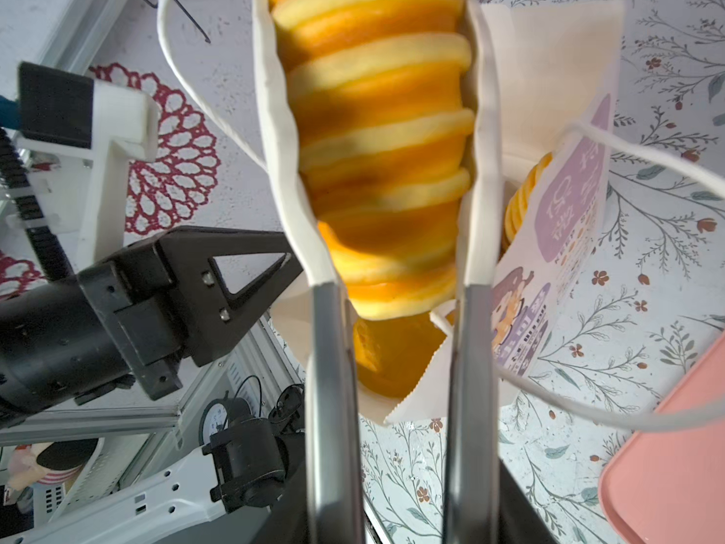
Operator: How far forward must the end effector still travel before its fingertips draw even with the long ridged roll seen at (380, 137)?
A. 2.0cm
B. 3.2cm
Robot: B
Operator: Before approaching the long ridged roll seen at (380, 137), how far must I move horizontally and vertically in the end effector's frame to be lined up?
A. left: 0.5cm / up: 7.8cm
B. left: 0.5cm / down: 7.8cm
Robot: A
